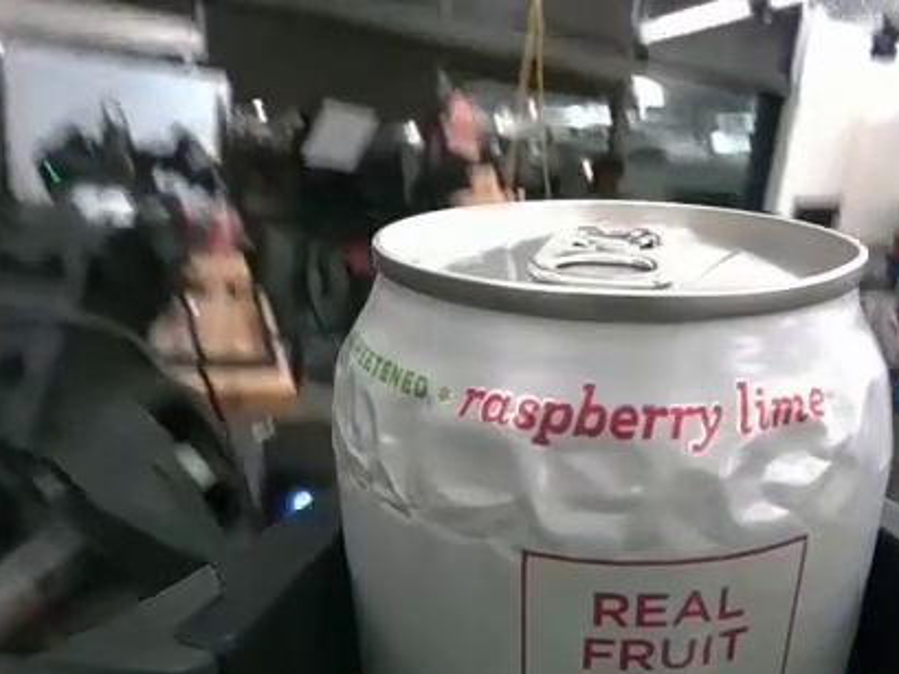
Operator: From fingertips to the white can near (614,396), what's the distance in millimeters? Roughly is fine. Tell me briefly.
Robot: Around 52 mm to the white can near (614,396).
